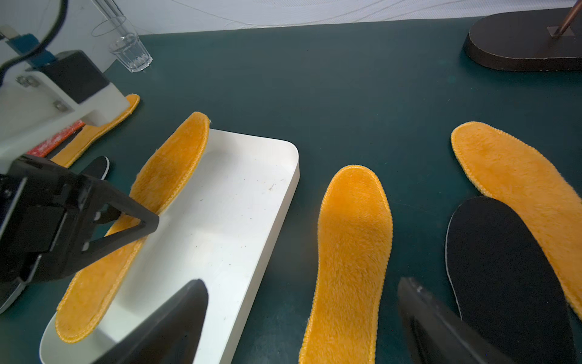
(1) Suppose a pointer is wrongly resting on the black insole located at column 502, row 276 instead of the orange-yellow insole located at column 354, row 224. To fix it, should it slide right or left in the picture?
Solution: left
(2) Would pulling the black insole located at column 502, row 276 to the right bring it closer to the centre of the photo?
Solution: no
